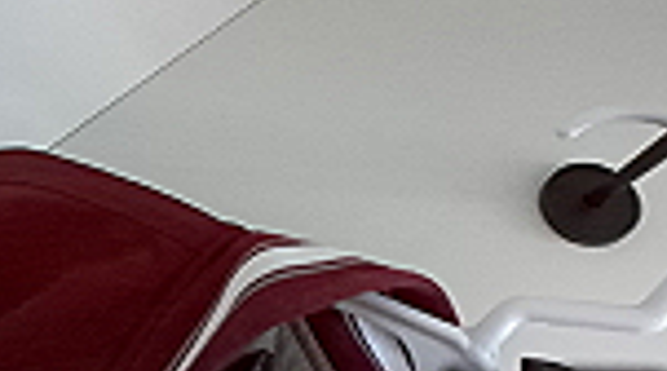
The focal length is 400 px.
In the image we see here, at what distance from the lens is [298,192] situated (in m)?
0.253

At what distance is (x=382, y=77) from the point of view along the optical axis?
28.8cm

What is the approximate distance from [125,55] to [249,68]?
0.085 meters

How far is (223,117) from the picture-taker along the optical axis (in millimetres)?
276

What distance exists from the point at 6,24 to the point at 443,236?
0.277 meters

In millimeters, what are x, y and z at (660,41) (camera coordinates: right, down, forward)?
(231, -102, 294)

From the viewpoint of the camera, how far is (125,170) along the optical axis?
26.3cm

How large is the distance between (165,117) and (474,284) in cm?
23.0

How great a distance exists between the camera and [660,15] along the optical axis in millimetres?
303

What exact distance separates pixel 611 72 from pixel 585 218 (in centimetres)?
11.9

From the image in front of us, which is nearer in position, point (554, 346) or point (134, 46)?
point (554, 346)

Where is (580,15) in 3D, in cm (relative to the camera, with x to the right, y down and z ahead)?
(18.3, -12.6, 30.6)

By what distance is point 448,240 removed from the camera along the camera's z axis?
0.238m

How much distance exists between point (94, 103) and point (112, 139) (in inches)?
1.17

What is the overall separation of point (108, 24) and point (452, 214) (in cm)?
25.1

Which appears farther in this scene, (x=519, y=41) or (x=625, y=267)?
(x=519, y=41)

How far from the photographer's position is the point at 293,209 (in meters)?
0.248

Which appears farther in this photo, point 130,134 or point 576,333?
point 130,134

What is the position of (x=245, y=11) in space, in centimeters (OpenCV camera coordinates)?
(-7.0, -13.8, 31.6)

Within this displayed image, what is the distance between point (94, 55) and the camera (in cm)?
25.8

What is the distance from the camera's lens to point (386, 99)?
0.280m
